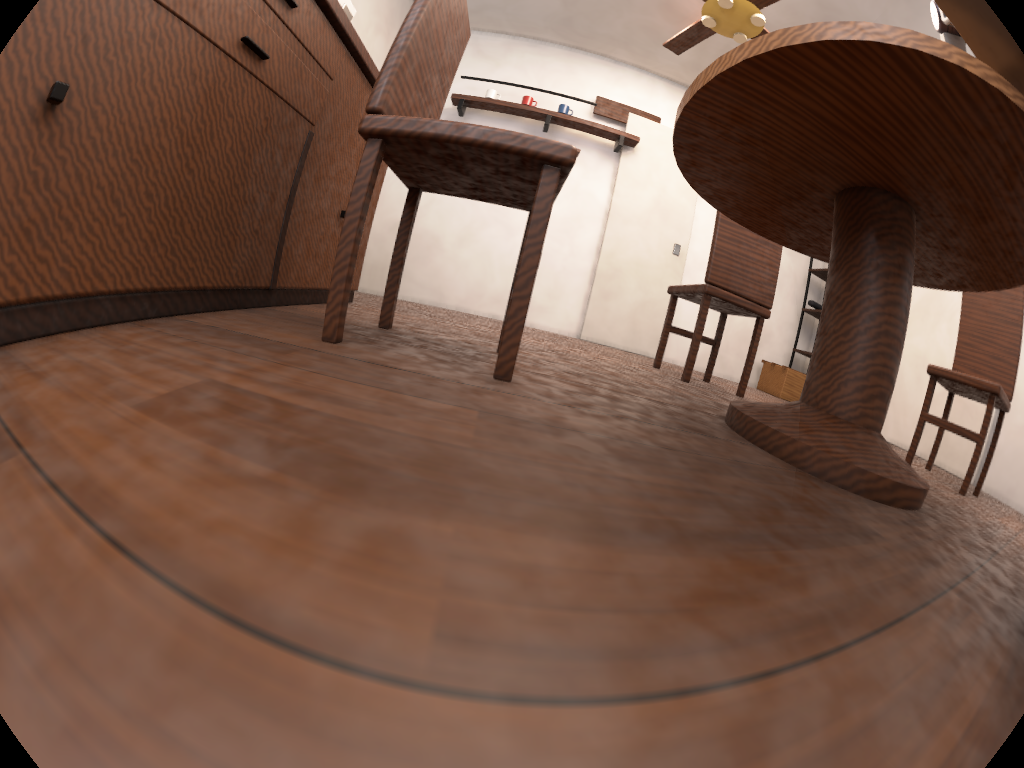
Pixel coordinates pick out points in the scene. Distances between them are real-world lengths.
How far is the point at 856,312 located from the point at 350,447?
3.288 ft

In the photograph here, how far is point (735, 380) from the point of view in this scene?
3.047 m

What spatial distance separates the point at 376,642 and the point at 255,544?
8.9 centimetres

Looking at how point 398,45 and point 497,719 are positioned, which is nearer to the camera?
point 497,719

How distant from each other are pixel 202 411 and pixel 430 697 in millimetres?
322

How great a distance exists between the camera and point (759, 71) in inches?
14.83

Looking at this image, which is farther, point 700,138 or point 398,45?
point 700,138

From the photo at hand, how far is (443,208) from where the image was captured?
2.675 metres

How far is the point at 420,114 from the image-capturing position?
0.760m

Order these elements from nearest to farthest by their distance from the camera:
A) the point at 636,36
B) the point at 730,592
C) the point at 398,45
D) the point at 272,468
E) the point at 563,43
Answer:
the point at 730,592, the point at 272,468, the point at 398,45, the point at 636,36, the point at 563,43

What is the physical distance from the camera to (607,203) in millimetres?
2689

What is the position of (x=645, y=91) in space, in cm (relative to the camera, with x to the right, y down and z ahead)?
(121.1, -265.4, 243.3)

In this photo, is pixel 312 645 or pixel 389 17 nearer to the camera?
pixel 312 645

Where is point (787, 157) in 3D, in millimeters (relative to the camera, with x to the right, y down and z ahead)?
(674, -554, 596)

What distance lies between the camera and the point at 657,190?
8.522 ft

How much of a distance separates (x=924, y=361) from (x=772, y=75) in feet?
9.575

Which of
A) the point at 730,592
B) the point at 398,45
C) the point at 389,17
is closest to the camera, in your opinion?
the point at 730,592

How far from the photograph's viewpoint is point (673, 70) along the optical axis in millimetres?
2228

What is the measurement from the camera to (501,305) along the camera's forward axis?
286.2 centimetres

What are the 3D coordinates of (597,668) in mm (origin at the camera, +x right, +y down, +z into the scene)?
(40, 134, 133)

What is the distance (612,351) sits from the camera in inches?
96.14

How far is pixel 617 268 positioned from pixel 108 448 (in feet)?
9.826

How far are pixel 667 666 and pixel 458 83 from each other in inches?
141.73
